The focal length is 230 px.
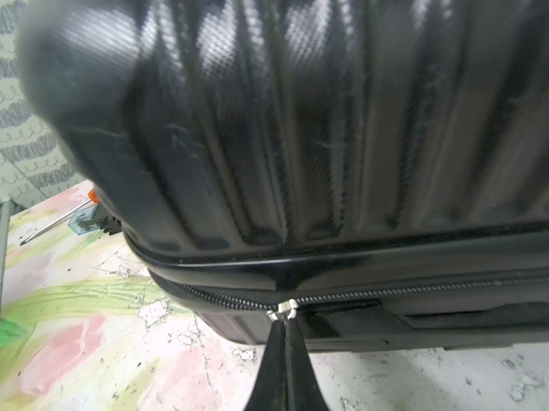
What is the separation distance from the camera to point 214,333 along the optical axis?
0.675ft

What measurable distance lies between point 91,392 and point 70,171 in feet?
1.436

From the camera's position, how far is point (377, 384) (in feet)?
0.529

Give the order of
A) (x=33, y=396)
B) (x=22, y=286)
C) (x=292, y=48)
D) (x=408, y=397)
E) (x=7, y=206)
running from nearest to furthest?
(x=292, y=48)
(x=408, y=397)
(x=33, y=396)
(x=22, y=286)
(x=7, y=206)

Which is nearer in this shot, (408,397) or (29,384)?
(408,397)

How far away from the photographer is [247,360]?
0.613 ft

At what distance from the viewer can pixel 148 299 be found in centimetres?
24.2

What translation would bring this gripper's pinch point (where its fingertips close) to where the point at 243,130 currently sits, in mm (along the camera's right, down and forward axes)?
(-11, -66, -39)

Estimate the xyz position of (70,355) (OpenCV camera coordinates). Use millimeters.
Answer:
(-184, 126, 216)

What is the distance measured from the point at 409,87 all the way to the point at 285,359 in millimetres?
78

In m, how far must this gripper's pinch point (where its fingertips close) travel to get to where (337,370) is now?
0.108

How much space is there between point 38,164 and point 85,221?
0.230m

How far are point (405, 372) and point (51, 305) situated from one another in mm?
347

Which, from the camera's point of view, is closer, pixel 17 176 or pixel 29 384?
pixel 29 384

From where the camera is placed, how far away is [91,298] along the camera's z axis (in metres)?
0.255

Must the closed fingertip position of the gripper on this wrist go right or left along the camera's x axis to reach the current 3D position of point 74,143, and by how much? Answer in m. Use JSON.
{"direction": "left", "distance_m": 0.054}

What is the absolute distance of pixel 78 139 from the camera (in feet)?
0.194

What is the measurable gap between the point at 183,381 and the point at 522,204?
0.226 m

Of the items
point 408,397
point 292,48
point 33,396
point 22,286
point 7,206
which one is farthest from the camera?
point 7,206

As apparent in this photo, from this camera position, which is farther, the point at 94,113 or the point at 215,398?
the point at 215,398

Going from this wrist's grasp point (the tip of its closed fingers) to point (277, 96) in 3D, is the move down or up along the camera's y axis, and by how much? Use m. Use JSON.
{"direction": "up", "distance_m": 0.072}

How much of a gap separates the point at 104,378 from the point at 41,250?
0.232 metres

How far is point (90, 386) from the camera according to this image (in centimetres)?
19.5

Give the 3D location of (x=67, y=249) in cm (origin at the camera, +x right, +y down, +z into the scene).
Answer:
(-27.6, 5.5, 31.8)

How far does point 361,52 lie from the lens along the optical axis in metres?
0.048

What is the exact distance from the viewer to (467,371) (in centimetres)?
15.8

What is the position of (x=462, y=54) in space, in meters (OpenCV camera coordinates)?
(0.040, -0.030, 0.047)
